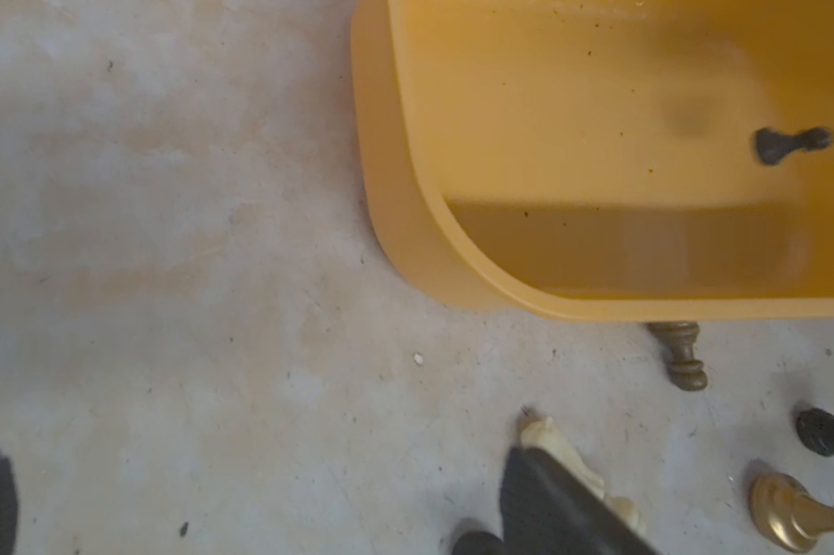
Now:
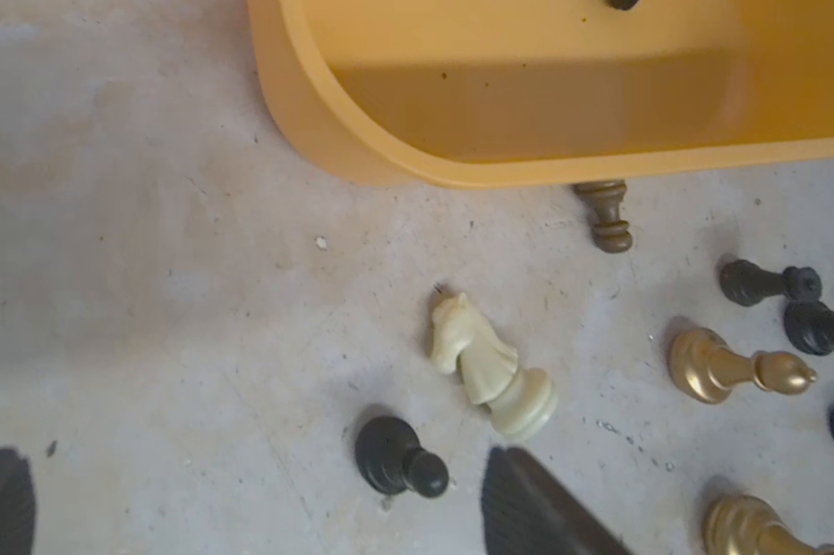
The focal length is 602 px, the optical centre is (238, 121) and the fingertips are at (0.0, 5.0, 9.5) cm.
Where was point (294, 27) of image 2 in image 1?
[416, 159]
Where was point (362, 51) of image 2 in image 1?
[462, 187]
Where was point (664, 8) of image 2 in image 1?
[724, 164]
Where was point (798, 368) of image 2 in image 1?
out of view
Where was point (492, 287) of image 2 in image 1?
[575, 414]
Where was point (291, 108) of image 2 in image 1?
[397, 234]
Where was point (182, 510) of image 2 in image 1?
out of view
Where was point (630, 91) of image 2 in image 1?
[694, 239]
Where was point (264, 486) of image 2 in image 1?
out of view
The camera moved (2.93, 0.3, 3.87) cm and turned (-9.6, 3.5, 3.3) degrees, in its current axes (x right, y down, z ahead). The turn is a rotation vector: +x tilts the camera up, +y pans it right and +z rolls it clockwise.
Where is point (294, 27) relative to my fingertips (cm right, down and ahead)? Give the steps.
Same point in image 1: (416, 159)
Lens distortion: small
Corrected for the turn = (416, 159) rotated by (9.6, -3.5, -3.3) degrees = (376, 49)
Disparity in x = 376 - 294 = 82 px
Pixels from centre = 376 - 238 = 138 px
Depth = (focal length · move right - pixels from centre · move ahead) / disparity = (602 · 2.93 - 138 · 3.87) / 82 = (1763.86 - 534.06) / 82 = 1229.8 / 82 = 15.0 cm
Right of the camera = (x - centre x) · depth / focal length = (294 - 238) · 15.0 / 602 = 1.4 cm
Down from the camera = (y - centre y) · depth / focal length = (27 - 121) · 15.0 / 602 = -2.3 cm
Offset = (right, down, depth) - fingertips = (1.4, -2.3, 15.0) - (0.0, 5.0, 9.5) = (1.4, -7.3, 5.5) cm
Between the fingers? no
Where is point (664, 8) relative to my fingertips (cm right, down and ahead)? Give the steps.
Same point in image 1: (724, 164)
Lens distortion: small, but non-square pixels can throw off triangulation
Depth by eye ≈ 25.9 cm
Right of the camera ≈ 18.3 cm
Down from the camera ≈ -4.6 cm
Offset = (right, down, depth) - fingertips = (18.3, -4.6, 25.9) - (0.0, 5.0, 9.5) = (18.3, -9.6, 16.4) cm
Between the fingers? no
